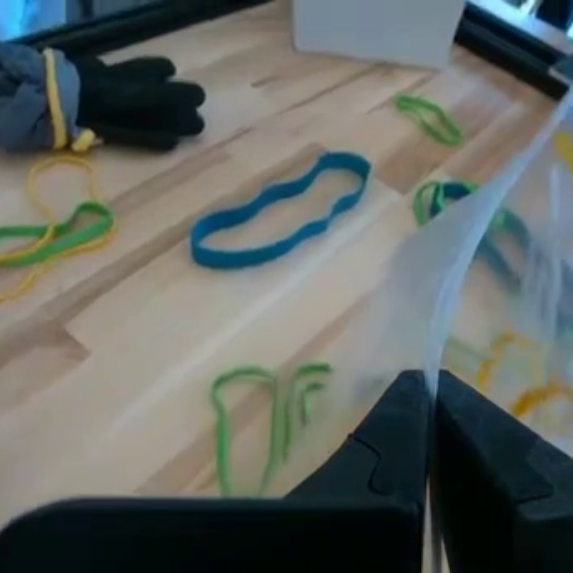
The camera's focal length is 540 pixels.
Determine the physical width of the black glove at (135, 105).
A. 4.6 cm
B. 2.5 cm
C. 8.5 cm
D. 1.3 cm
C.

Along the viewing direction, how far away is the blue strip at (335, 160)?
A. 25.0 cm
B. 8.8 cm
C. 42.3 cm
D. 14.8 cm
C.

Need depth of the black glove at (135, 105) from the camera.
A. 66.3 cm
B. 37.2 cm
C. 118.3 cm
B.

